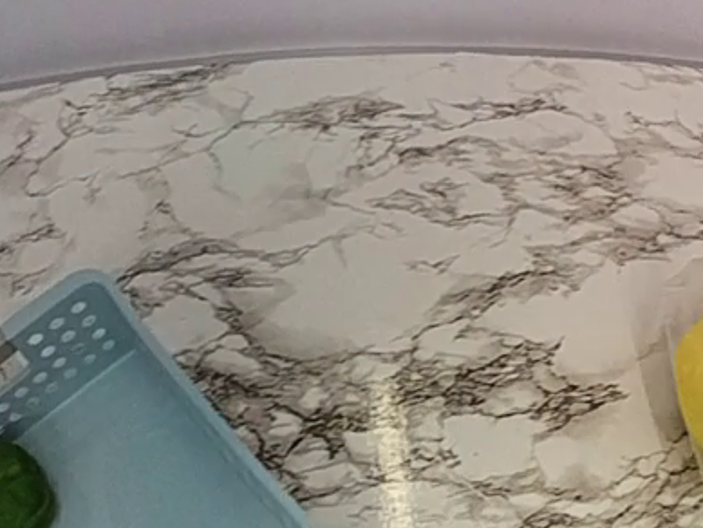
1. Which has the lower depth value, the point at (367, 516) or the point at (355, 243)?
point at (367, 516)
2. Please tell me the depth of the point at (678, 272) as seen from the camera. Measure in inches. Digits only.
16.2
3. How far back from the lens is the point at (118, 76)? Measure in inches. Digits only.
19.3
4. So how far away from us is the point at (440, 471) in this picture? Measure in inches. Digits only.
13.3
